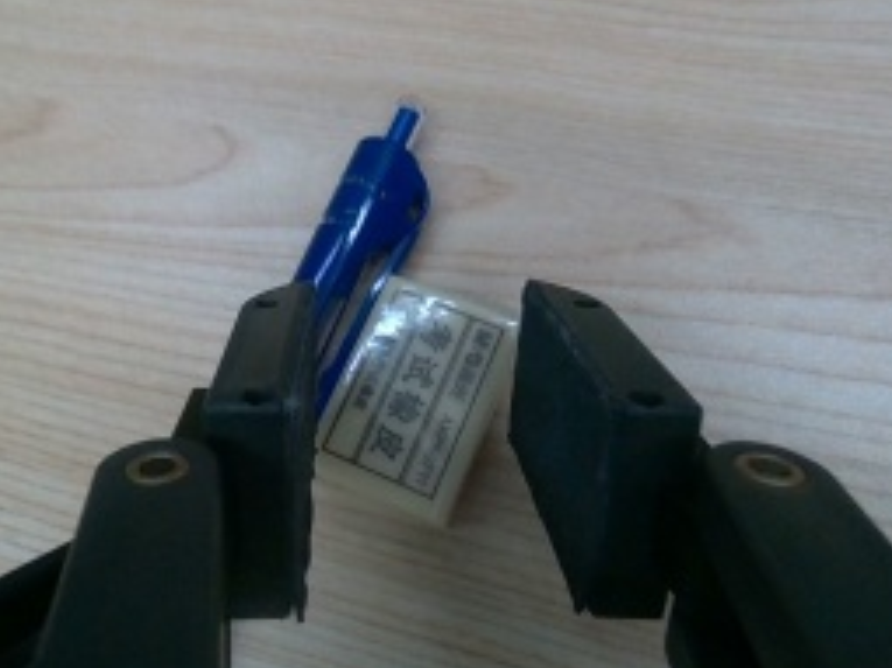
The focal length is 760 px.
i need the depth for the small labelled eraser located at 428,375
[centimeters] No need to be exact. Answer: 11 cm.
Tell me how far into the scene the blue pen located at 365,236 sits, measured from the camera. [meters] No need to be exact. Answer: 0.12 m.
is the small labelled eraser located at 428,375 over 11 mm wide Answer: Yep.
